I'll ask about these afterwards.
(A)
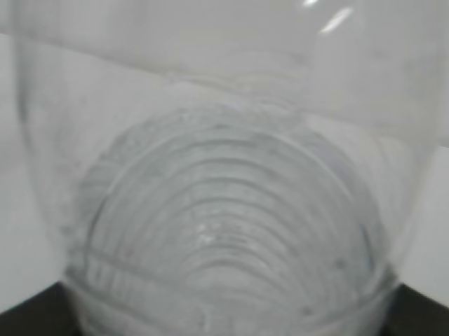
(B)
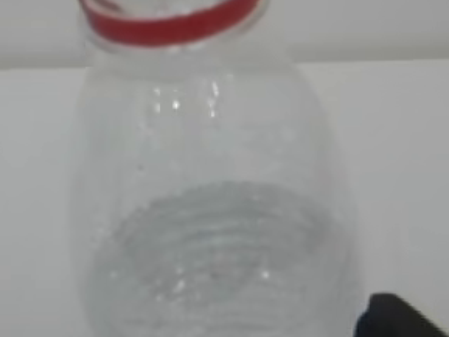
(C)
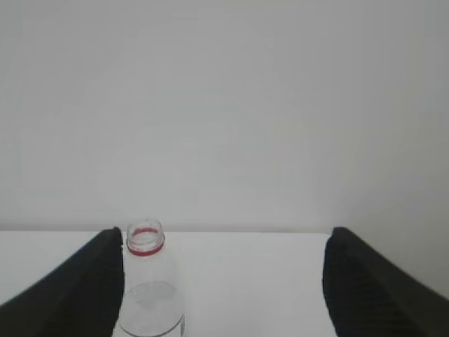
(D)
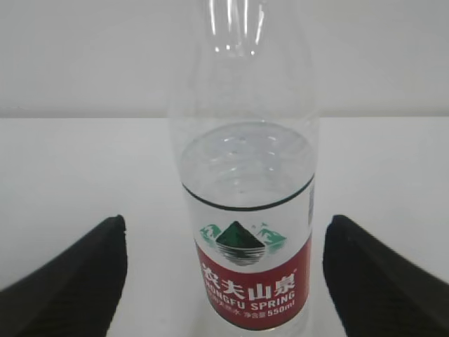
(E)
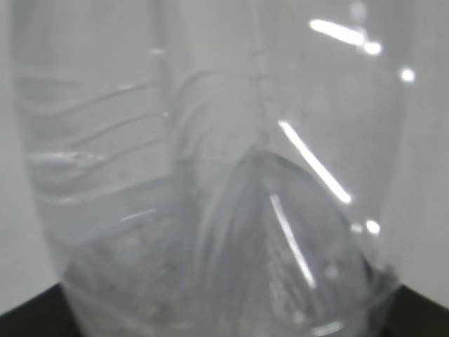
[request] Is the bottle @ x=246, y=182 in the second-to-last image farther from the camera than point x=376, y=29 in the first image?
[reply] No
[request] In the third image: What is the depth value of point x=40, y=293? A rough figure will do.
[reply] 3 inches
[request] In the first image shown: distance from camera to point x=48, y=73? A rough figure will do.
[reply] 19 inches
